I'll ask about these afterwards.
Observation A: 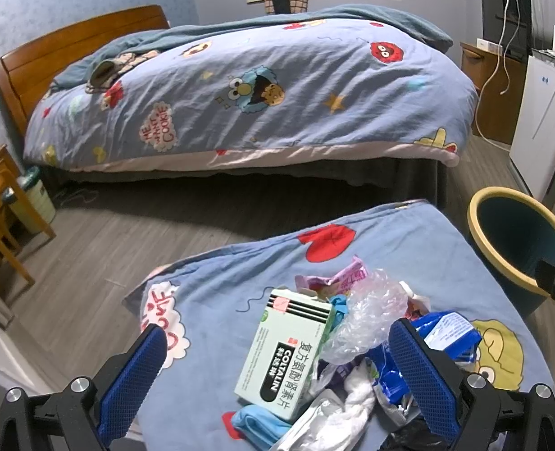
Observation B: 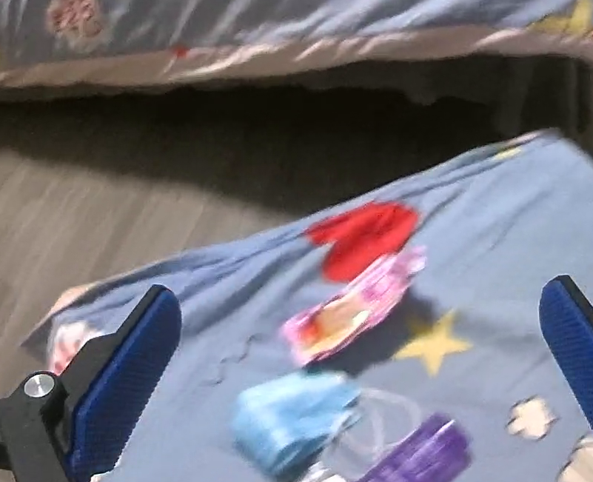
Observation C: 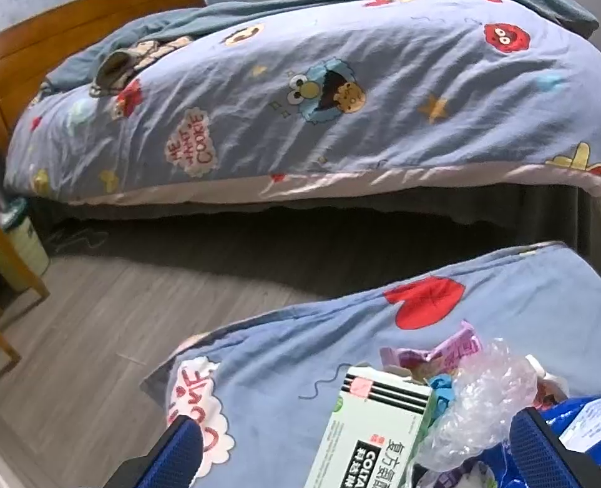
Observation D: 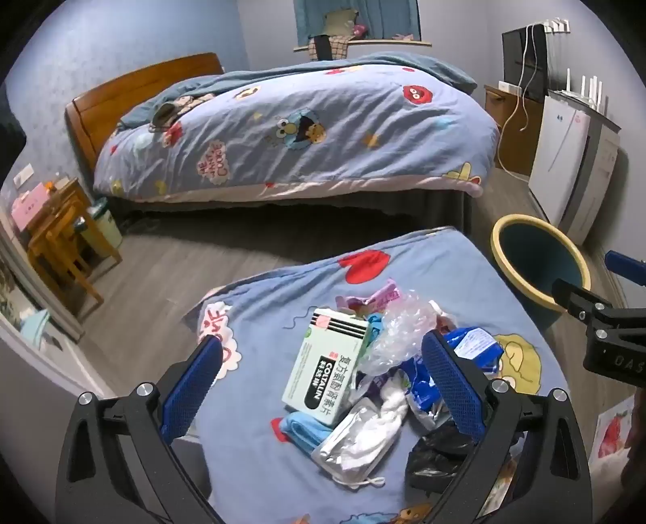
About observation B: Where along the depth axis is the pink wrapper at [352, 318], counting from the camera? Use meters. ~0.31 m
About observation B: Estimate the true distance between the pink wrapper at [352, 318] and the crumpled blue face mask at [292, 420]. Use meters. ~0.08 m
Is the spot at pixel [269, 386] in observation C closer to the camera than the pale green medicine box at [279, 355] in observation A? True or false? false
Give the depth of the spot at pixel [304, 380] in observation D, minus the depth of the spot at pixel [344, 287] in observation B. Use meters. -0.08 m
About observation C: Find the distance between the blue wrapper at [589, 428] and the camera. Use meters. ~0.20 m
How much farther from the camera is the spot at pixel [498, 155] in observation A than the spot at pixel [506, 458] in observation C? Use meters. 0.83 m
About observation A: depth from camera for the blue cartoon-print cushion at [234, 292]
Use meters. ~0.38 m
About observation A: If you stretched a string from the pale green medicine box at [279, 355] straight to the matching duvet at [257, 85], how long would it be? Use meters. ~0.59 m
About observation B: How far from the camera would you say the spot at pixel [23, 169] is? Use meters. ~0.93 m
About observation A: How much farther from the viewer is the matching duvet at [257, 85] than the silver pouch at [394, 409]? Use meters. ~0.41 m
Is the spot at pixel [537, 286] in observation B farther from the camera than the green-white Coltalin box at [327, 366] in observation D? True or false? true
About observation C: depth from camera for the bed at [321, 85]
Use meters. ~0.65 m
